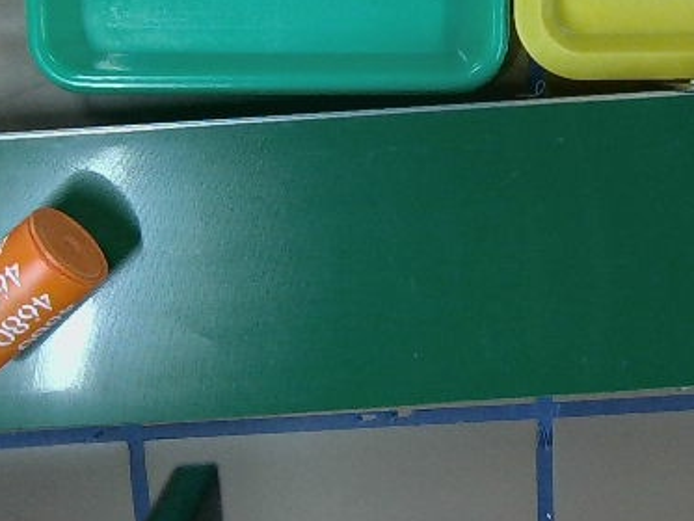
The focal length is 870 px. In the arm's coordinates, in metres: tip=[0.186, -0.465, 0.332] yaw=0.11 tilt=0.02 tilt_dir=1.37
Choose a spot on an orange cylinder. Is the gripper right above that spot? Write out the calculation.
Orange cylinder: at (45, 265)
Spot straight below the gripper: (438, 234)
Gap right in the image ≈ -0.183 m
Gap up in the image ≈ -0.007 m
Image right, in the arm's axes = (cos(yaw), sin(yaw)) = (cos(0.11), sin(0.11)) = (0.994, 0.110)
Image up, in the arm's axes = (-sin(yaw), cos(yaw)) = (-0.110, 0.994)
Move = gap right × image right + gap up × image up = -0.183 × (0.994, 0.110) + (-0.007) × (-0.110, 0.994) = (-0.181, -0.027) m
Target = tip + move = (0.186, -0.465) + (-0.181, -0.027) = (0.005, -0.492) m
Length of the move = √((-0.181)² + (-0.027)²) = 0.183 m
Lined up (within 0.02 m)? 0.183 ≥ 0.02, so no
